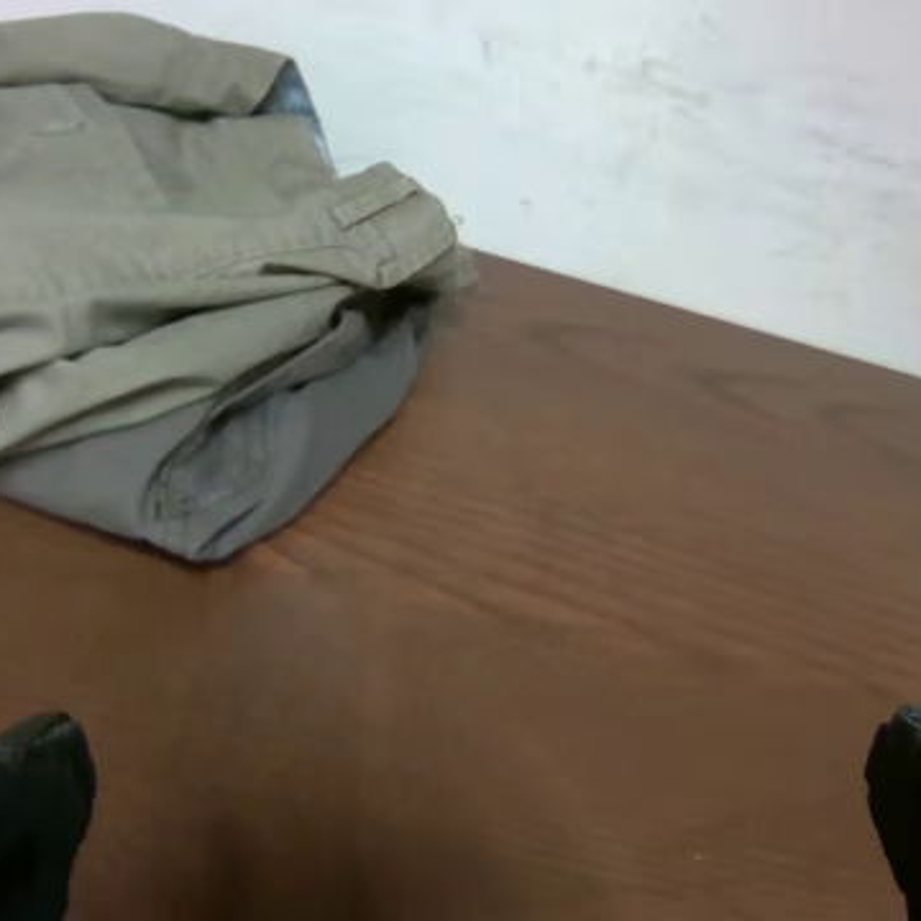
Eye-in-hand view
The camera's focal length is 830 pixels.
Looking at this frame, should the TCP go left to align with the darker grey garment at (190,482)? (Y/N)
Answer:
Y
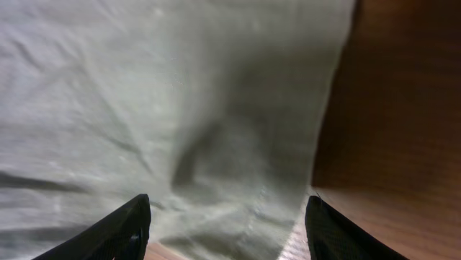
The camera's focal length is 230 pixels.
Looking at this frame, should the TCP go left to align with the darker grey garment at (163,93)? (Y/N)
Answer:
Y
